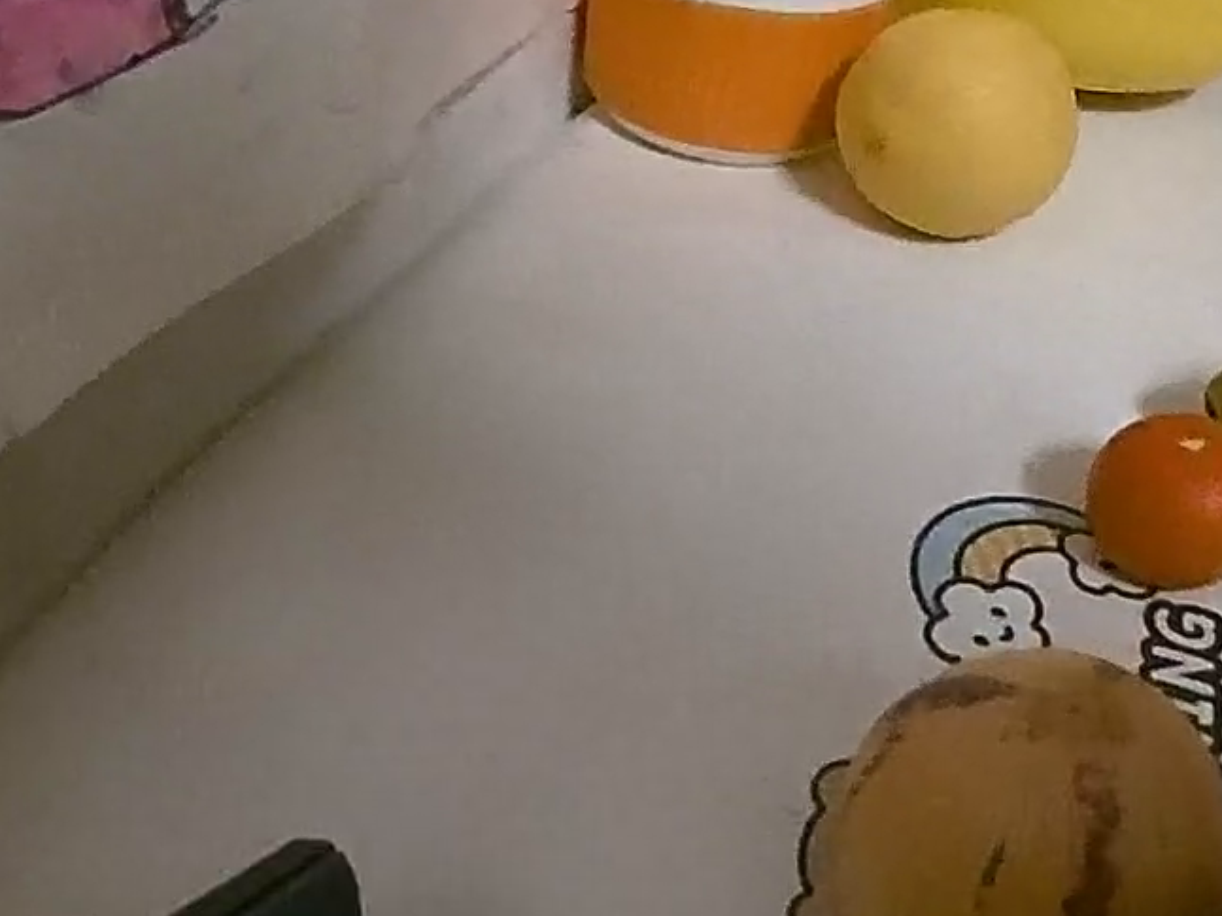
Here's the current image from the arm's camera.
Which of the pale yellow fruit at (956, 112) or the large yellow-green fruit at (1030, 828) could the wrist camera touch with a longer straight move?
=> the pale yellow fruit
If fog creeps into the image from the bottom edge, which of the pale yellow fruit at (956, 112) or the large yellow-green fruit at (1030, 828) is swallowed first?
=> the large yellow-green fruit
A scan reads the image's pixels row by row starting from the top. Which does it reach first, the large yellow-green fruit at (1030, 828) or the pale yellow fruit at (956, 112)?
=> the pale yellow fruit
